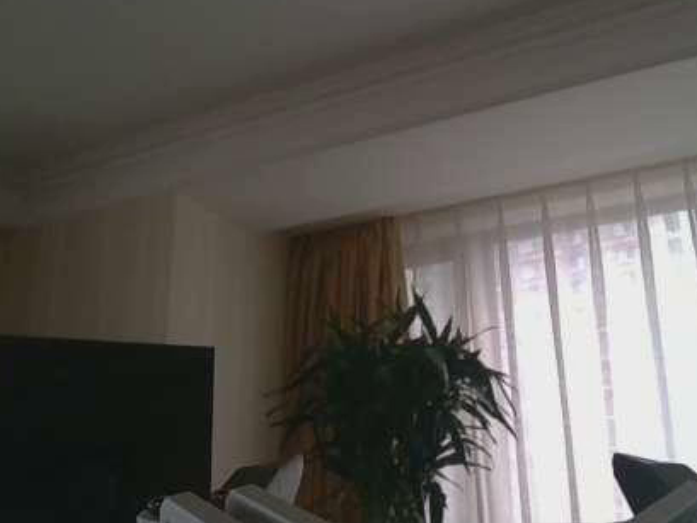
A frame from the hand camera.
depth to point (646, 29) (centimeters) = 177
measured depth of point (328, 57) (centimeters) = 214
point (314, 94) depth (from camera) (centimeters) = 223
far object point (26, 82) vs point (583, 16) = point (26, 82)
